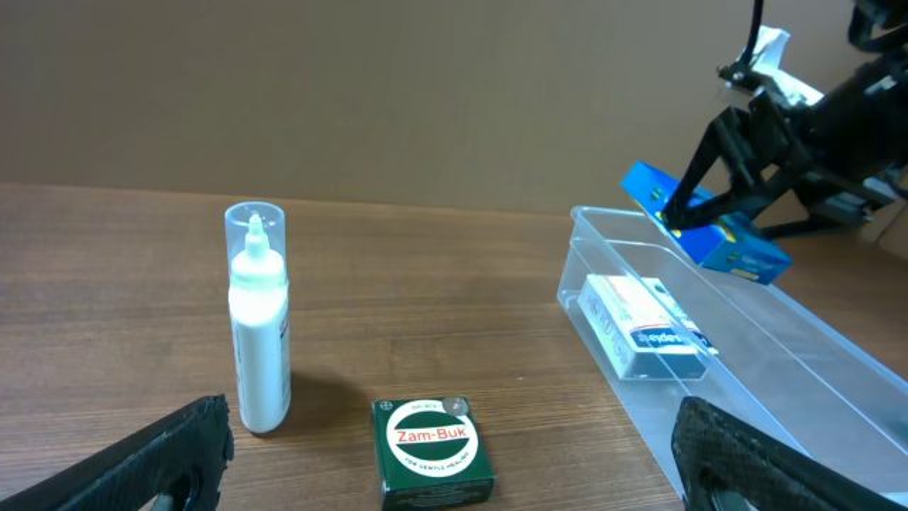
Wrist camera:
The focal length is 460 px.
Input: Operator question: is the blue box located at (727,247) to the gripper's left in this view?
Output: no
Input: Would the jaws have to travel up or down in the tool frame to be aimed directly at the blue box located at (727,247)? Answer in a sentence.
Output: In gripper coordinates, pointing straight at the blue box located at (727,247) requires the gripper to move down.
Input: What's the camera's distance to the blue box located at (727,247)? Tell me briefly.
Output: Estimated at 31.4 centimeters.
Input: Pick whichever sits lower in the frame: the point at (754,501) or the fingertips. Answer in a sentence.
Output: In the frame, the point at (754,501) appears lower than the fingertips.
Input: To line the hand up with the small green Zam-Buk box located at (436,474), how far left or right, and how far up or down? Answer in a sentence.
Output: The offset is 1.0 centimeters to the left and 15.0 centimeters down.
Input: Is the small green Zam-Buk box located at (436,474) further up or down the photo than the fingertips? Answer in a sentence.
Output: In the photo, the small green Zam-Buk box located at (436,474) appears further down.
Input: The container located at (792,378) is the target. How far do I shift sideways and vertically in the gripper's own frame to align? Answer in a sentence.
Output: The alignment correction needed for the container located at (792,378) in the gripper frame is 25.9 centimeters to the right and 16.6 centimeters down.
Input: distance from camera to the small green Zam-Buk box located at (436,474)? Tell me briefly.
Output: 25.6 centimeters.
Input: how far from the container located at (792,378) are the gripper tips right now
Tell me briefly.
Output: Estimated at 37.0 centimeters.
